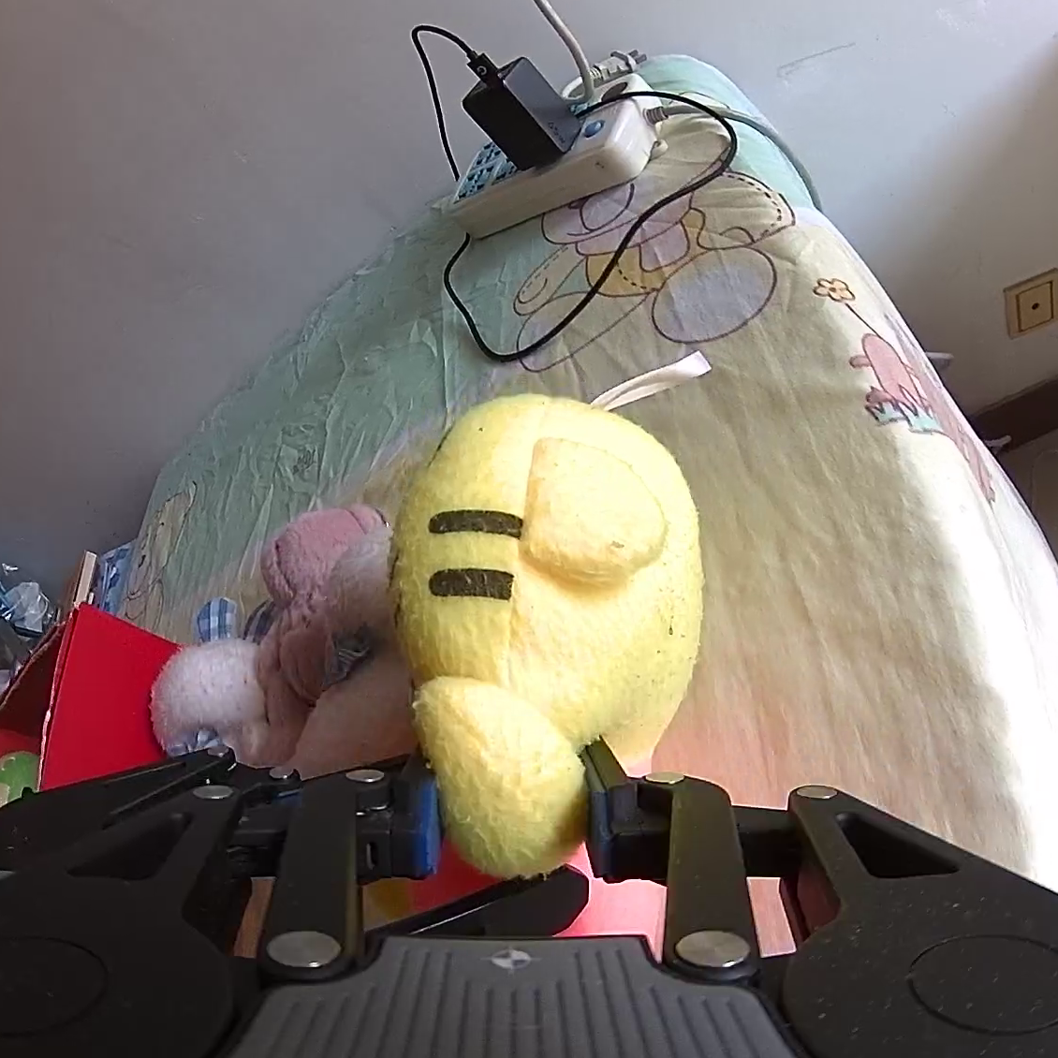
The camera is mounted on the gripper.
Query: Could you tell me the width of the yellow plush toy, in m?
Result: 0.058 m
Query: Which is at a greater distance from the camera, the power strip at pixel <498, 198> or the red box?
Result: the power strip
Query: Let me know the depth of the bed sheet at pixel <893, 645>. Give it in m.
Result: 0.187 m
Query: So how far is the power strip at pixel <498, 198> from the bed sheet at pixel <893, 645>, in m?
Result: 0.391 m
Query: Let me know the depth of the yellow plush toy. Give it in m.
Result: 0.119 m
